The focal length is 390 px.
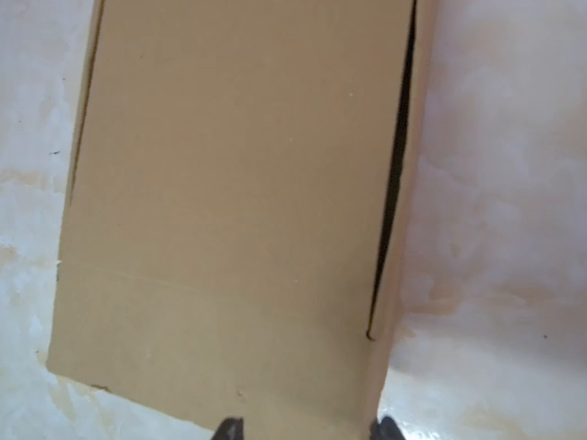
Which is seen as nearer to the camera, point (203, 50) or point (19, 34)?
point (203, 50)

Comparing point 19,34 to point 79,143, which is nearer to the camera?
point 79,143

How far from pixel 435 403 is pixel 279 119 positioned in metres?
0.135

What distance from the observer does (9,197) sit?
0.278m

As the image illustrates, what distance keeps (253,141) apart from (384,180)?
0.053 m

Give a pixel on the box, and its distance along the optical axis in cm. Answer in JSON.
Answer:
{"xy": [246, 143], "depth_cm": 15.3}

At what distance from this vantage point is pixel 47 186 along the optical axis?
0.869 ft

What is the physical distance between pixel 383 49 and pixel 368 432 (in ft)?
0.419

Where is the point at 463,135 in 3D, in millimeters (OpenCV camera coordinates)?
(77, -36, 172)

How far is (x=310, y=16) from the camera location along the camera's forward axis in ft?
0.480

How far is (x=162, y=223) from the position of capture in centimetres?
16.5

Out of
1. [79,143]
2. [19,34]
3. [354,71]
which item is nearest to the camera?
[354,71]

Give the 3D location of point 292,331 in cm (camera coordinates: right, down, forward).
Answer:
(0.0, 3.9, 14.2)

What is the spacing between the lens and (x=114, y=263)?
6.83 inches

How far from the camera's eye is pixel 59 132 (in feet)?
0.865

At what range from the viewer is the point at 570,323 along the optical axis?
0.505ft

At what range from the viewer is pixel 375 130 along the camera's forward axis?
0.135 meters

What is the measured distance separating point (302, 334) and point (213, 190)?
0.064 metres
